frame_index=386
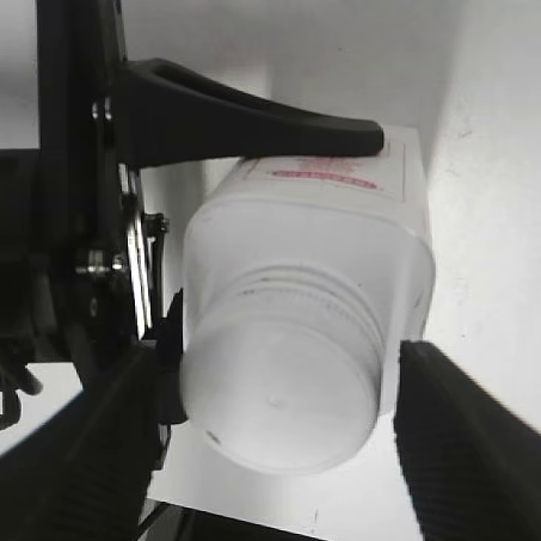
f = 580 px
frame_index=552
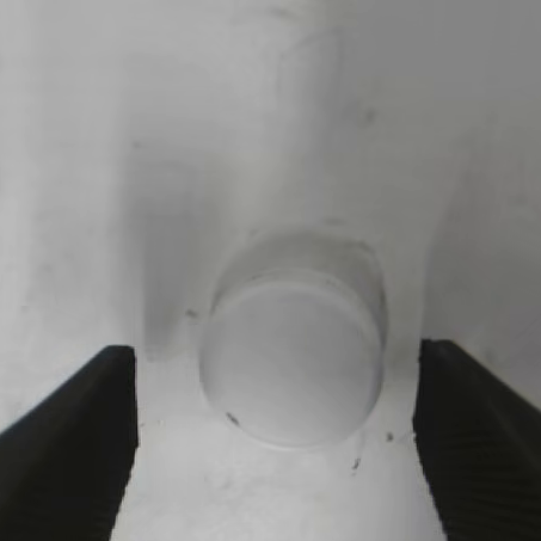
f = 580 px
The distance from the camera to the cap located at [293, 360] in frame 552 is 0.12 m.
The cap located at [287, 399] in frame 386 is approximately 0.04 m in width.
